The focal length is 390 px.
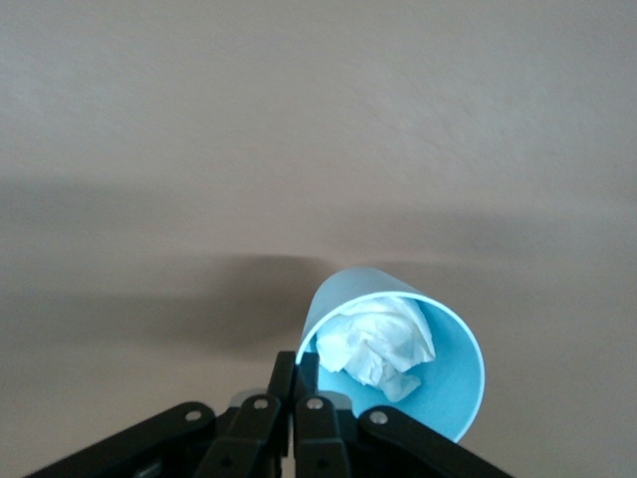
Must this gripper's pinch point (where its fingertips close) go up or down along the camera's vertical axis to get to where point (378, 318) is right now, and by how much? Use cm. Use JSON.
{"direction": "up", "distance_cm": 2.6}

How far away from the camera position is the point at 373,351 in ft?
0.609

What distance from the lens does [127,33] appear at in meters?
0.226

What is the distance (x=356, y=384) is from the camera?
0.646 feet

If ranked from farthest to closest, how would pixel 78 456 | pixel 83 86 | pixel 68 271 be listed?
1. pixel 68 271
2. pixel 83 86
3. pixel 78 456

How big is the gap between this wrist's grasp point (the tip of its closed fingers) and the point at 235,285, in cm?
11.9

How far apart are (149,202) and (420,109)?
189mm

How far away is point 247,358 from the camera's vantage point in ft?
0.920

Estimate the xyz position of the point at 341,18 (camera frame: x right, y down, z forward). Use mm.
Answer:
(13, -141, 241)

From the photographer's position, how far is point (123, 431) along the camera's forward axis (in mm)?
103

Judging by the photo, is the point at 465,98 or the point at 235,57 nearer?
the point at 235,57

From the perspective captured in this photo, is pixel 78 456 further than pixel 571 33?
No

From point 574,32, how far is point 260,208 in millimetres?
243

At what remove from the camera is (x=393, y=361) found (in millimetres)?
184

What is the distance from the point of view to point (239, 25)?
0.234 metres

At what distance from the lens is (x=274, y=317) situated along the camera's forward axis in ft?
0.907

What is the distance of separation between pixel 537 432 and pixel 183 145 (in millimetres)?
358

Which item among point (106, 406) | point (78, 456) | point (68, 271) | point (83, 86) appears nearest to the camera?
point (78, 456)

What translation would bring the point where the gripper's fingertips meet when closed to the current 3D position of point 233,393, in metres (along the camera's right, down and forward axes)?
(-0.055, 0.049, 0.121)

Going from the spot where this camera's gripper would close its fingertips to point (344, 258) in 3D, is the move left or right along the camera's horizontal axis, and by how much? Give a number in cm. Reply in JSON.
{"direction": "right", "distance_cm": 2.7}

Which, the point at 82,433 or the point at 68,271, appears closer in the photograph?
the point at 68,271

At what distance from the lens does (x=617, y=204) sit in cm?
28.9

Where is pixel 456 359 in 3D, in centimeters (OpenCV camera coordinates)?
(6.0, 5.2, 17.2)

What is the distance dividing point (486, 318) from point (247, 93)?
23.6cm

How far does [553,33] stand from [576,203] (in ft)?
0.393

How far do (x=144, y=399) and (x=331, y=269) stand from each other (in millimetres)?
165

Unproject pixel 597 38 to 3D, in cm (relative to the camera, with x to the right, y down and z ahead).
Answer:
(18.8, -14.0, 26.1)
